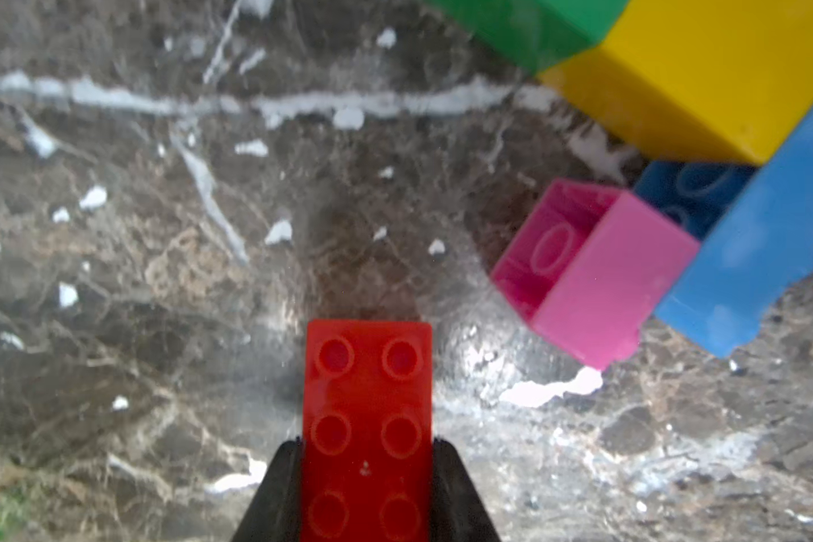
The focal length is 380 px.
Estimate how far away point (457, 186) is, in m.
0.105
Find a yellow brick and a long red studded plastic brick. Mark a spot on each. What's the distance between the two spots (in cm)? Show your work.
Yellow brick: pixel (756, 5), depth ≈ 6.6 cm
Long red studded plastic brick: pixel (366, 473), depth ≈ 8.0 cm
Gap across the image ≈ 10.7 cm
Depth gap = 8.0 - 6.6 = 1.4 cm
Distance = √(gap across the image² + depth gap²) = √(10.7² + 1.4²) = 10.8 cm
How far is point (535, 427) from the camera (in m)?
0.119
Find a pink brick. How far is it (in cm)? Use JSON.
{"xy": [593, 259], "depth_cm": 7.8}
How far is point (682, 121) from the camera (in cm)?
7.5
